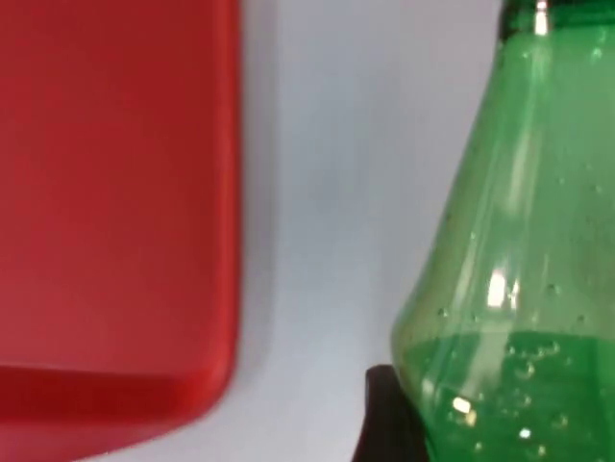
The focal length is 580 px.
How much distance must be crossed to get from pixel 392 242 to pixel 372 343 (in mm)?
39

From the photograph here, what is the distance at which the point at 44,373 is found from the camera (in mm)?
228

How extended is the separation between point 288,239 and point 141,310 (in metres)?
0.063

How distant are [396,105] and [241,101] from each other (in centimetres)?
5.6

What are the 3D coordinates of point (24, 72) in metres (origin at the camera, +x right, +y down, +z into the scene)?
(-0.105, -0.065, 0.220)

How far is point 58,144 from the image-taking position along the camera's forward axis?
222 mm

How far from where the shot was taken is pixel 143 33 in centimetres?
21.4

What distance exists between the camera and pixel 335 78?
8.30 inches

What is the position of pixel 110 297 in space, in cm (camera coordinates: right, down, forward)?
(-7.5, 1.9, 22.6)

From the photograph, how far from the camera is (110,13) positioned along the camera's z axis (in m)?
0.214

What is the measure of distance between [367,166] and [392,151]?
0.010m

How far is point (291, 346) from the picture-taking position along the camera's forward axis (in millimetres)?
222

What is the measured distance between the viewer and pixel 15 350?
0.230 meters

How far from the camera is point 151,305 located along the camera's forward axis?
0.224 metres

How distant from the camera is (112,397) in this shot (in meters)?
0.221

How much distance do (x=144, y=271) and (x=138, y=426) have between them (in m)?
0.057

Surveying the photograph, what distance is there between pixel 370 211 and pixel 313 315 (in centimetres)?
4.4

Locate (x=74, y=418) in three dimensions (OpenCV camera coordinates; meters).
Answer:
(-0.086, 0.063, 0.220)
